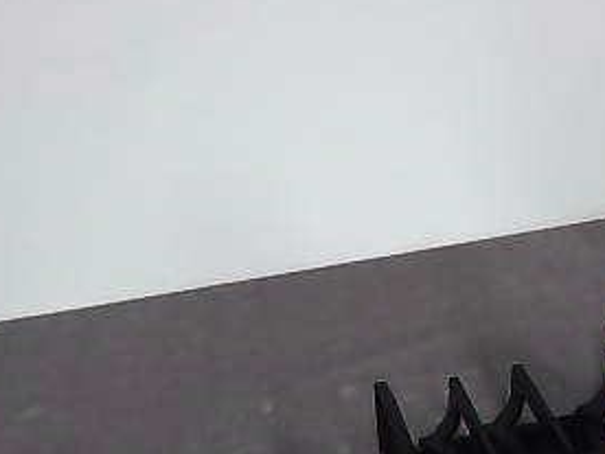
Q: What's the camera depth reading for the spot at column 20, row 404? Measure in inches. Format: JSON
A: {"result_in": 32.3}
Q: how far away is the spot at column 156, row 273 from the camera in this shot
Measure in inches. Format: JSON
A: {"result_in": 37.2}
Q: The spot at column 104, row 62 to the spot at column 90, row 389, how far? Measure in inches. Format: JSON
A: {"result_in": 10.7}
